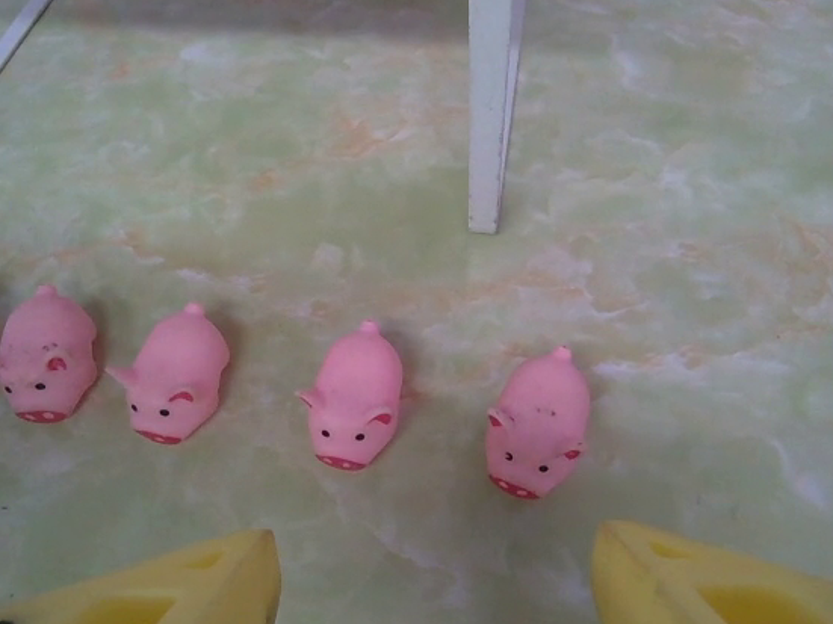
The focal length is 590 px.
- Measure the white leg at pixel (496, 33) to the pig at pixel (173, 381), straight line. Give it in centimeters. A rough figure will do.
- 15 centimeters
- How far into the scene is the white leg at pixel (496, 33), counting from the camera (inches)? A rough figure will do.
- 7 inches
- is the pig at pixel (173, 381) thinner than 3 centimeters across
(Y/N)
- N
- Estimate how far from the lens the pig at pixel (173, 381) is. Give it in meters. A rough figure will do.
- 0.20 meters
